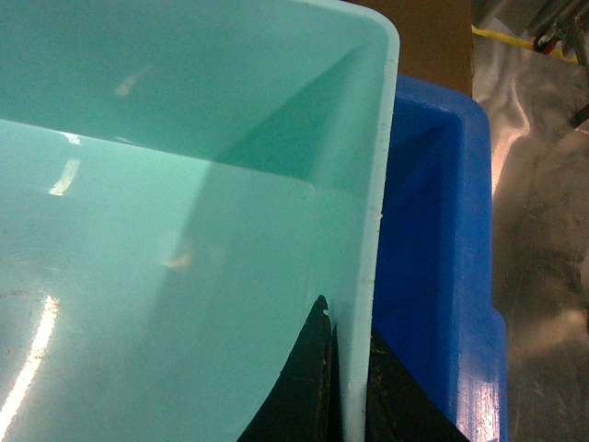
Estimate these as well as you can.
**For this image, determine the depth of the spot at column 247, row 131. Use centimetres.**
about 17 centimetres

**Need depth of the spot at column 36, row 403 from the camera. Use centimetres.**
about 15 centimetres

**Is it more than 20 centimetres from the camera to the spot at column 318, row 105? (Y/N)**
N

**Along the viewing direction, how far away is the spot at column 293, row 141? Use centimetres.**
about 17 centimetres

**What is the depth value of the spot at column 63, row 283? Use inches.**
about 7 inches

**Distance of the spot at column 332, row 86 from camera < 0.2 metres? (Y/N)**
Y

